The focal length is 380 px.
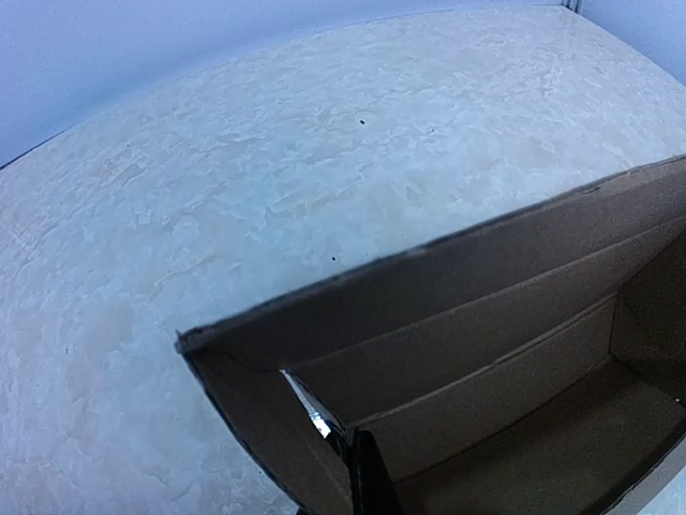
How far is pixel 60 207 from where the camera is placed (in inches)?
12.97

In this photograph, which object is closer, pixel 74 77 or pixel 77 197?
pixel 77 197

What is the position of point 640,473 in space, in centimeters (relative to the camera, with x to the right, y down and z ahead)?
(17.1, 12.4, 14.6)

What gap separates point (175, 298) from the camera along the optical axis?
0.826 ft

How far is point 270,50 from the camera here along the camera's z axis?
1.502 feet

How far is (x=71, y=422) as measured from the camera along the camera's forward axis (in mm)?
202

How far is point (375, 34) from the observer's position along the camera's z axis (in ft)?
1.501

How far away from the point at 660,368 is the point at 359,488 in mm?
214

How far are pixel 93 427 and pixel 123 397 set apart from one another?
0.033 metres

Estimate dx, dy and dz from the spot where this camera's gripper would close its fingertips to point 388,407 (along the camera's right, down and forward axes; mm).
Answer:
(18, 15, 64)

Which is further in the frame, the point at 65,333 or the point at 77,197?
the point at 77,197

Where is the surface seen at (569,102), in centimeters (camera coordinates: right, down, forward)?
(25.0, -17.3, 34.4)

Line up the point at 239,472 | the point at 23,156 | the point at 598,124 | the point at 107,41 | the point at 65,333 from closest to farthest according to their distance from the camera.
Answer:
the point at 239,472
the point at 65,333
the point at 598,124
the point at 107,41
the point at 23,156

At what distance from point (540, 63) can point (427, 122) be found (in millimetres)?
220

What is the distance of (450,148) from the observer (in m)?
0.310

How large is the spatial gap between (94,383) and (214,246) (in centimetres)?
13.8

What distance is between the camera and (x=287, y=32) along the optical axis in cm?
49.4

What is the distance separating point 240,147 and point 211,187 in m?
0.053

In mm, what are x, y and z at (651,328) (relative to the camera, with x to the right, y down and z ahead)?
(179, 41, 167)

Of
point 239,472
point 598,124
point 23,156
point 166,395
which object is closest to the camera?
point 239,472

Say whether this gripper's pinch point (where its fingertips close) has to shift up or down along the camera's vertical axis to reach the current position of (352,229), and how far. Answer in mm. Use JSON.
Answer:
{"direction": "up", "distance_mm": 72}

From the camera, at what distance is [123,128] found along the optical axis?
1.298 feet

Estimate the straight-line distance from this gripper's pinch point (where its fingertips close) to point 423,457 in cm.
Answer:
10.1

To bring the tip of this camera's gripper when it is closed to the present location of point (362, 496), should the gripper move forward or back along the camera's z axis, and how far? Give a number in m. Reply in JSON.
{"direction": "back", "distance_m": 0.031}

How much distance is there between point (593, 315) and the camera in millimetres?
188

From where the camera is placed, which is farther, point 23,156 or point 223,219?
point 23,156

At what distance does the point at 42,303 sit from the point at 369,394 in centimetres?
30.5
